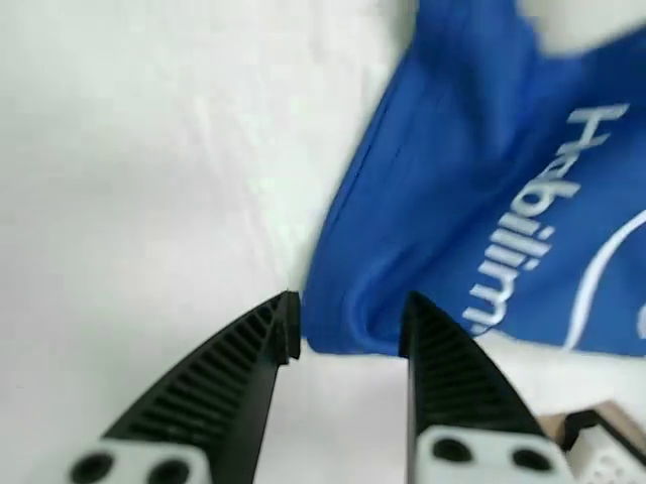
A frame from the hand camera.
Operator: In this picture, how far from the camera is pixel 418,312? Reply in plain English.
Robot: Depth: 12.0 cm.
Operator: Need to know if pixel 462,443 is further from the camera than pixel 505,65. True or false?
Robot: false
Operator: Give me the depth of pixel 326,75. Reply in plain English.
Robot: 18.3 cm, roughly.
Operator: Tell me the distance between the camera and pixel 247,273. Reply in plain English.
Robot: Maybe 21.7 cm.
Operator: Could you work out the distance between pixel 326,75 and pixel 14,435? Reply in plain English.
Robot: About 26.6 cm.
Operator: Distance from pixel 505,65 to pixel 418,312? Reply in plain English.
Robot: approx 10.7 cm
Operator: Tell me the distance from the viewpoint to pixel 422,262. Reply in plain English.
Robot: Roughly 19.7 cm from the viewpoint.
Operator: i need the depth for pixel 14,435
Reply in plain English.
Robot: 26.3 cm.
